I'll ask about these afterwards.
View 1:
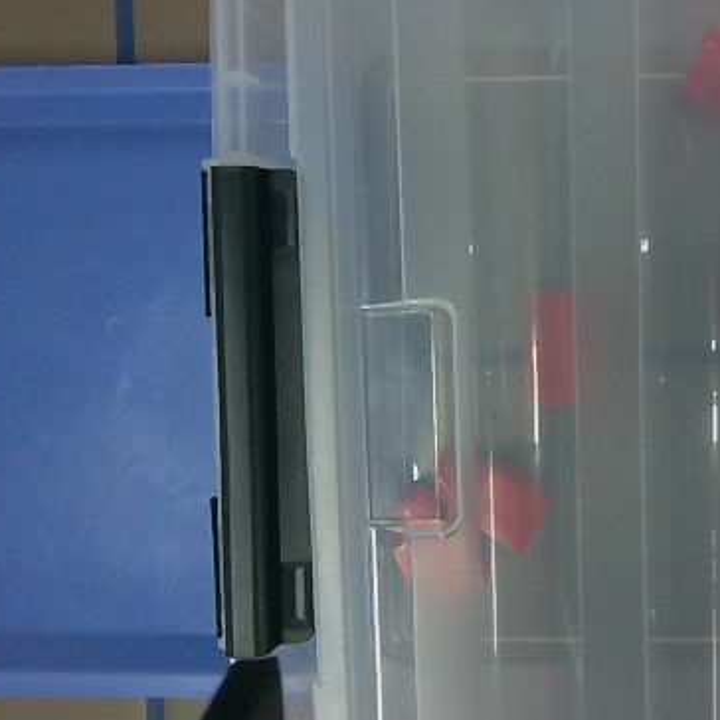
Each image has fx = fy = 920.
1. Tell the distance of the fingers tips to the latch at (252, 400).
About 20 cm.
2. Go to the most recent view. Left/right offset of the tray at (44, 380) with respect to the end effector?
My estimate is 26 cm left.
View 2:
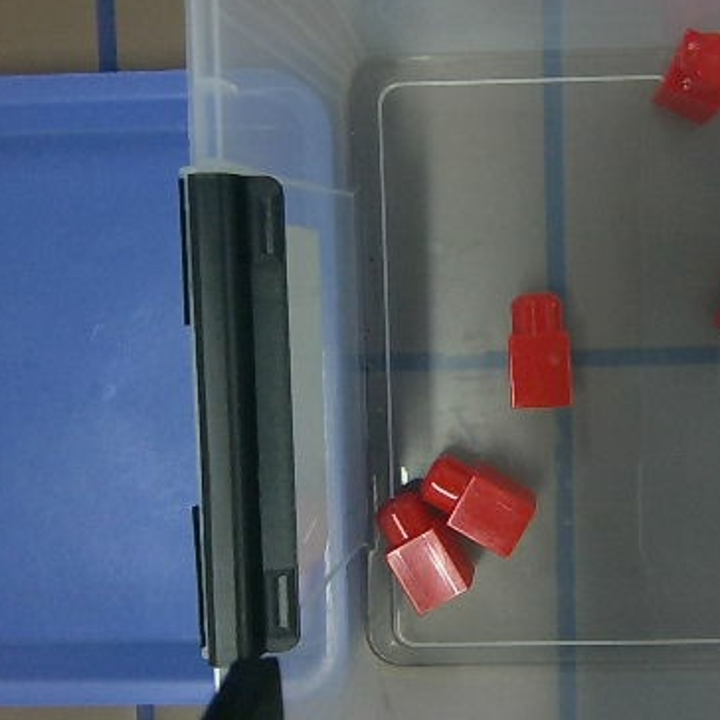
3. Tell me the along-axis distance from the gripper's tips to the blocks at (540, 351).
I'd say 30 cm.
